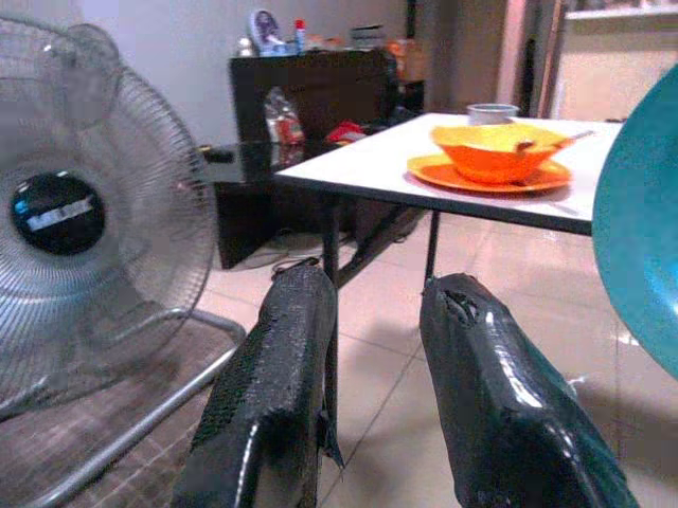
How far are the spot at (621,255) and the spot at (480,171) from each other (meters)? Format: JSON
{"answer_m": 0.318}
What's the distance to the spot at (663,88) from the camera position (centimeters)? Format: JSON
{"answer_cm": 25.2}
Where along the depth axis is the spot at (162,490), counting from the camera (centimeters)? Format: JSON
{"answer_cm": 52.9}
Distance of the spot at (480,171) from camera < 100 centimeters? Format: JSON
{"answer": true}
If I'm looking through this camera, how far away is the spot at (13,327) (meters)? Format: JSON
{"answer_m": 0.494}
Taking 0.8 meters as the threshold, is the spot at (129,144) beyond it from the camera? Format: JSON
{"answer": false}
